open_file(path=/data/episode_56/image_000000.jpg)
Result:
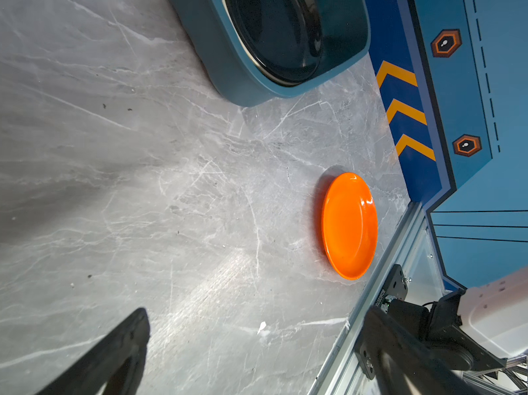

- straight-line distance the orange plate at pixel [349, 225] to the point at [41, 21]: 39.4cm
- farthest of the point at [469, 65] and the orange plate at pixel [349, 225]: the point at [469, 65]
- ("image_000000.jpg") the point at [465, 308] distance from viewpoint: 29.1cm
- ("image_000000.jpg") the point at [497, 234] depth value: 51.8cm
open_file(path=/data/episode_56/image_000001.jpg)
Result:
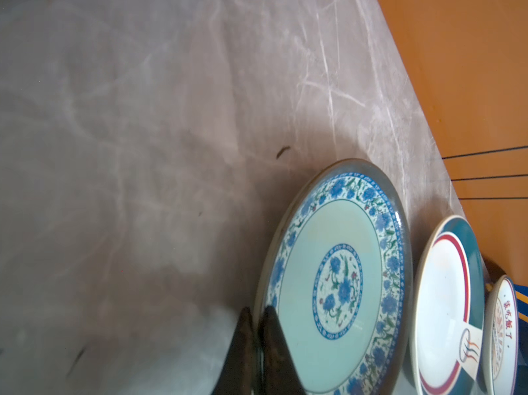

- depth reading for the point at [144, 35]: 8.6cm
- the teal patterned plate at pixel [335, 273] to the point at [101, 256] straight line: 12.2cm
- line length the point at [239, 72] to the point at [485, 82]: 23.6cm
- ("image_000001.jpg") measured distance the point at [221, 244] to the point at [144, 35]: 8.7cm
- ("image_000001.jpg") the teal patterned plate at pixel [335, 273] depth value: 13.9cm
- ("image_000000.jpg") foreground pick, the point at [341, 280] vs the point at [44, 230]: the point at [44, 230]
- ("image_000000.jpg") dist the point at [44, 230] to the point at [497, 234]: 77.3cm
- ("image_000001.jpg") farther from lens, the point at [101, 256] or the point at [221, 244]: the point at [221, 244]
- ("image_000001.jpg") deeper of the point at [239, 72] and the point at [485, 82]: the point at [485, 82]
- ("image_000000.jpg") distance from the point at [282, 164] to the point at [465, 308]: 29.0cm
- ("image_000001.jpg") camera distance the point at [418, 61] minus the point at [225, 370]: 15.5cm
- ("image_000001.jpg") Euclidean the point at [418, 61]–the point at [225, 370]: 27.9cm
